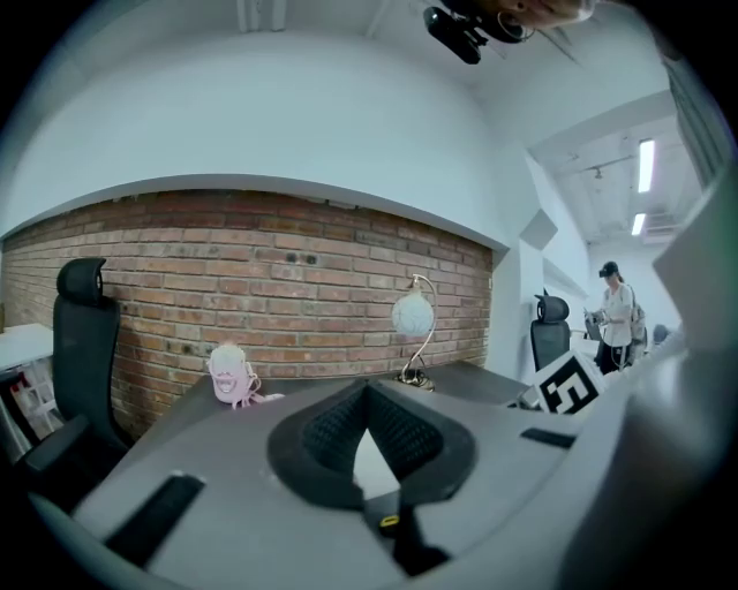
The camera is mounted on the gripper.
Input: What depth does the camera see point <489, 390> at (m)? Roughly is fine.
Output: That's 0.53 meters.
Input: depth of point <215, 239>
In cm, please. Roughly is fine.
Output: 48 centimeters, roughly.
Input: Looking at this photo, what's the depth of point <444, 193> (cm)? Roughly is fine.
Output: Roughly 66 centimeters from the viewpoint.
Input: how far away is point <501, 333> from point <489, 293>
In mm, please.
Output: Approximately 259 millimeters.
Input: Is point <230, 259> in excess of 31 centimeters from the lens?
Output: Yes
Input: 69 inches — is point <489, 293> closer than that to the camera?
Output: Yes
